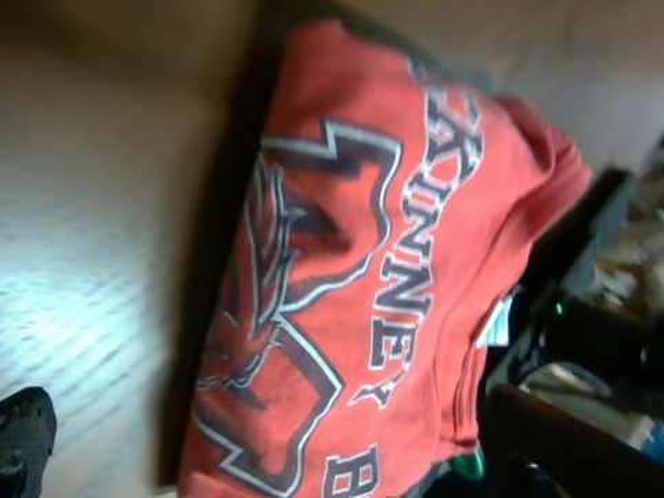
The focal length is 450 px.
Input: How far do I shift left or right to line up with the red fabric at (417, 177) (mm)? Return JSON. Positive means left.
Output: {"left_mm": -56}
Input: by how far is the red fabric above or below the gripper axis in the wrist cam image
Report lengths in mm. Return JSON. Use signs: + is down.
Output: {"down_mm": -23}
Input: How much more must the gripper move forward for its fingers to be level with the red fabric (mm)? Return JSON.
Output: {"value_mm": 91}
